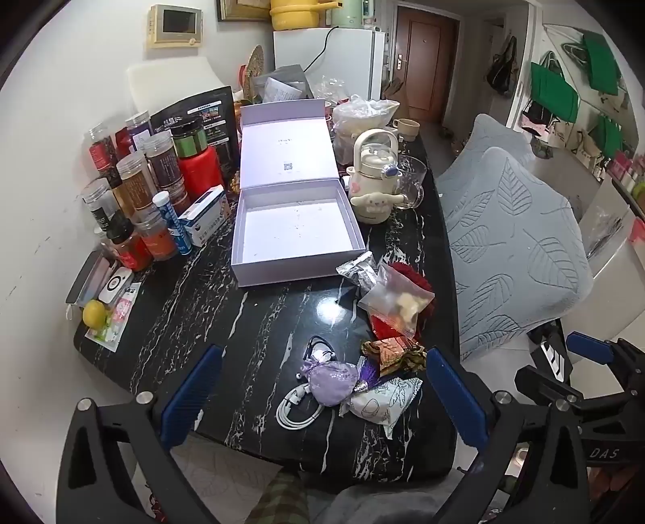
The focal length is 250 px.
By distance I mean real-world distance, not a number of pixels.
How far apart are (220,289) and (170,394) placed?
372 mm

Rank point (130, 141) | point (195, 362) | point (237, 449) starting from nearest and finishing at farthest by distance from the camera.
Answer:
point (195, 362) < point (237, 449) < point (130, 141)

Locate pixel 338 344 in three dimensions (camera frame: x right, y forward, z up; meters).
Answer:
(0.026, 0.360, -0.107)

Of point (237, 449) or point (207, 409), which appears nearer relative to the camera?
point (237, 449)

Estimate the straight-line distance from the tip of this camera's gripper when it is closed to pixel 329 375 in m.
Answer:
0.178

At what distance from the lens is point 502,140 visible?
63.3 centimetres

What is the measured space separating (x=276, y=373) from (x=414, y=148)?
869 millimetres

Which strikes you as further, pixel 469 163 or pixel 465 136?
pixel 465 136

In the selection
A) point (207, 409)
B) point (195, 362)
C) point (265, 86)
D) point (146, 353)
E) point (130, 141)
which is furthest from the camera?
point (265, 86)

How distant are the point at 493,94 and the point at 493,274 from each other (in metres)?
2.414

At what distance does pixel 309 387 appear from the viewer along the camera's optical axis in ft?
1.011

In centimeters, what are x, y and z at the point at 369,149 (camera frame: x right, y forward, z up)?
(9.0, 42.1, 23.3)

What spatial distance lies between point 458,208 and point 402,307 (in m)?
0.413

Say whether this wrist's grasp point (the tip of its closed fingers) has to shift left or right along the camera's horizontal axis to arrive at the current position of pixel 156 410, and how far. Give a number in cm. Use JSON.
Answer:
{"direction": "left", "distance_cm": 5.5}

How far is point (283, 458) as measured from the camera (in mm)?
255

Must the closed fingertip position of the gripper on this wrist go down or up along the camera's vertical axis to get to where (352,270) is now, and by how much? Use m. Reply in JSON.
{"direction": "up", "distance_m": 0.039}

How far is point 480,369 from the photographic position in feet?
3.377

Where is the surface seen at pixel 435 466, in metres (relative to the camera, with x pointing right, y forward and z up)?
(0.159, 0.237, -0.269)

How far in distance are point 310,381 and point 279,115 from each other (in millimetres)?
620

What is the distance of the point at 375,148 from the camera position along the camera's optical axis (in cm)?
42.0

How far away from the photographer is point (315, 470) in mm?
246

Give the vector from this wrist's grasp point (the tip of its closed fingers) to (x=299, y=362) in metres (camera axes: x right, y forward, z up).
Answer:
(-0.032, 0.212, -0.095)

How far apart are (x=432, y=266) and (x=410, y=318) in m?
0.175

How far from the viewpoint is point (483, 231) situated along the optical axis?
47.7 cm

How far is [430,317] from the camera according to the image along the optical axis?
385 millimetres

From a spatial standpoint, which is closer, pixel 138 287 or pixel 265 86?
pixel 138 287

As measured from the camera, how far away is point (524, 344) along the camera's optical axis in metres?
1.077
